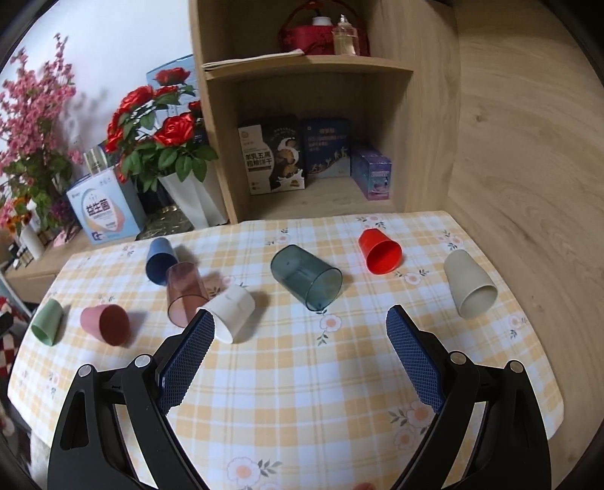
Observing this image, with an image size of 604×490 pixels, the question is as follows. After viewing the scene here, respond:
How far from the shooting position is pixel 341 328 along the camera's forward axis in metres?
0.304

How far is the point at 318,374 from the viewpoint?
0.256 meters

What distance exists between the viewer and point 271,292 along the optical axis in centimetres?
37.0

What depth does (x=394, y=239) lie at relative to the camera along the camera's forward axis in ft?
1.465

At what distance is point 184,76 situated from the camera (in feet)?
1.166

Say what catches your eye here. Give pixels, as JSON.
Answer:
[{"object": "wooden wall", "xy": [529, 150]}]

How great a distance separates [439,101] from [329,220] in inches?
15.01

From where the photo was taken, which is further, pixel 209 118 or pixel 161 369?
pixel 209 118

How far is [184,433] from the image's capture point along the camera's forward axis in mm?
193

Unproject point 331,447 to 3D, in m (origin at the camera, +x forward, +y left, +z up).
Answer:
(0.180, -0.035, -0.209)

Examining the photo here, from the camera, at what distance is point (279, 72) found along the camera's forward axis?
438mm

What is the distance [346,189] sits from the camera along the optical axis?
68.7 centimetres

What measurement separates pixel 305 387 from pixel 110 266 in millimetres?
561

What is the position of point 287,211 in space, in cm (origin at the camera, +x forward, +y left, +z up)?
(61.0, 2.7, 10.3)

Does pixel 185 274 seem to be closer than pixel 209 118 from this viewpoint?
Yes

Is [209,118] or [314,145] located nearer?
[209,118]

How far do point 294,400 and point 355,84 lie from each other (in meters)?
0.842

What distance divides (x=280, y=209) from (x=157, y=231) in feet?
1.248
